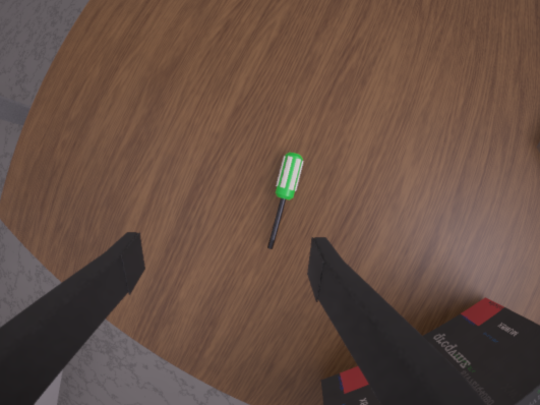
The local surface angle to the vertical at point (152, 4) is 90°.
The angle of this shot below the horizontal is 85°.
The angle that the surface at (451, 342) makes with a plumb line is 0°.
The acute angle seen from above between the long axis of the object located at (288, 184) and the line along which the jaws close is 76°.
